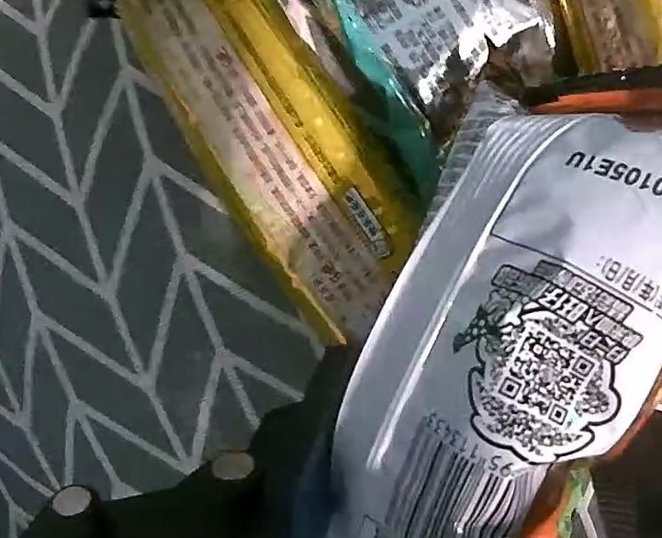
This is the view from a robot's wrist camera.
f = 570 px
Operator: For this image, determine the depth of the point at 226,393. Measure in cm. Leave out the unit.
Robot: 15.2
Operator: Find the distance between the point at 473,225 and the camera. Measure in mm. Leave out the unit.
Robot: 88
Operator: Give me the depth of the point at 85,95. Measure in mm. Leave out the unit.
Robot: 147
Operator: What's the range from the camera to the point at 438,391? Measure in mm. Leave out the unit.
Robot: 83
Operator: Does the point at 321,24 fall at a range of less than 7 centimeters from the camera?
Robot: Nope.
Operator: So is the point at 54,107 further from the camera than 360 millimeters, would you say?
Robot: Nope.
